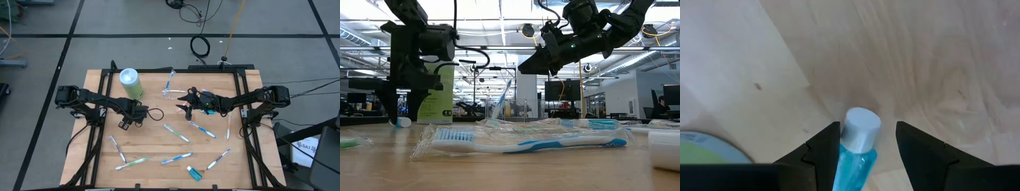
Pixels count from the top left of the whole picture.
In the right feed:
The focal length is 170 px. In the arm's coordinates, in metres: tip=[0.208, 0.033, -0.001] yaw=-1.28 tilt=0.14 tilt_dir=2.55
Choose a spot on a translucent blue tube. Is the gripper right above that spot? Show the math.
Translucent blue tube: pixel (856, 151)
Where the gripper would land: (867, 124)
Offset right in the image ≈ -0.006 m
Offset up in the image ≈ -0.021 m
Image right, in the arm's axes = (cos(yaw), sin(yaw)) = (cos(-1.28), sin(-1.28)) = (0.287, -0.958)
Image up, in the arm's axes = (-sin(yaw), cos(yaw)) = (0.958, 0.287)
Move = offset right * image right + offset up * image up = -0.006 * (0.287, -0.958) + (-0.021) * (0.958, 0.287) = (-0.022, 0.000) m
Target = tip + move = (0.208, 0.033) + (-0.022, 0.000) = (0.186, 0.033) m
Distance to move = sqrt((-0.022)^2 + 0.000^2) = 0.022 m
Lined up (within 0.02 m)? 0.022 >= 0.02, so no
